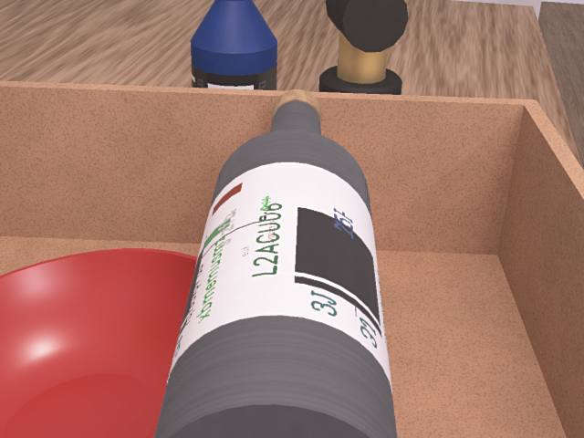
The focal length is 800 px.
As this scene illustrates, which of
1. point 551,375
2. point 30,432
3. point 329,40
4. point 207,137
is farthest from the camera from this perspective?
point 329,40

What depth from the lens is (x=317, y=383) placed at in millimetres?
226

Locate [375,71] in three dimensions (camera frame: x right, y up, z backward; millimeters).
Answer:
(85, 150, -817)

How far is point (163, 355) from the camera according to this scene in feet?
1.39

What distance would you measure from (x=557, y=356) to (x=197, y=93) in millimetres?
280

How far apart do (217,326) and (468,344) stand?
0.919ft

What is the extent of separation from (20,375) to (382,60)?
0.52m

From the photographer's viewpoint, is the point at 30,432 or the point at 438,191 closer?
the point at 30,432

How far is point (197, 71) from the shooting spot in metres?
0.63

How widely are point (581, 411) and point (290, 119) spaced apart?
21.5cm

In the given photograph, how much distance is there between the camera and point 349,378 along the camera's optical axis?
0.23 metres

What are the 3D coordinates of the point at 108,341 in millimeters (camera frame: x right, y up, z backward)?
(-100, -67, -439)

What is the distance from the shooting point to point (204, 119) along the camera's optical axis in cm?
54.7

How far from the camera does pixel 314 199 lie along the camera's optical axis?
0.32 m

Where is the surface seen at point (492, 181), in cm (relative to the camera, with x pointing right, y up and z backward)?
(14.0, 2.7, -56.3)

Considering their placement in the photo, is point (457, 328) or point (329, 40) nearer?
point (457, 328)

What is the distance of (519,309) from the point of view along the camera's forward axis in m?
0.53

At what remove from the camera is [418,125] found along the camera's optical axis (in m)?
0.54

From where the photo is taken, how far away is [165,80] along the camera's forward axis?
0.92 meters

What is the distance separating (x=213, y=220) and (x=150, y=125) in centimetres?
23.6

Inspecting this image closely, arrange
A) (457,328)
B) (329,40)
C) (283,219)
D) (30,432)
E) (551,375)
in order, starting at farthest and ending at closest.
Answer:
(329,40) > (457,328) > (551,375) > (30,432) > (283,219)

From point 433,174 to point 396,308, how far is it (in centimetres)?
10.1
